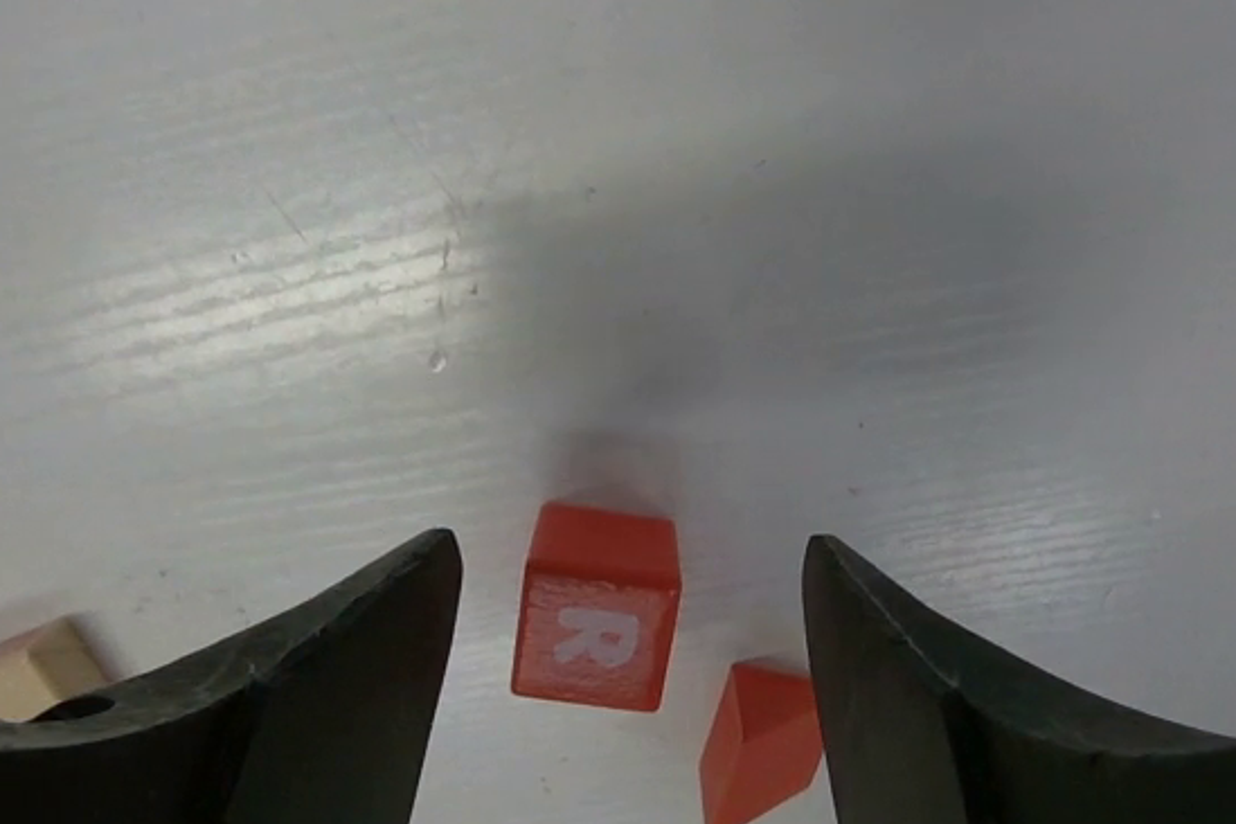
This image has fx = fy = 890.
Is the small red block @ (604, 570) small enough across to fit a 0.66 inches opening?
no
How far does the camera sit from the small red block @ (604, 570)? Reply in plain English.
Roughly 6.5 inches.
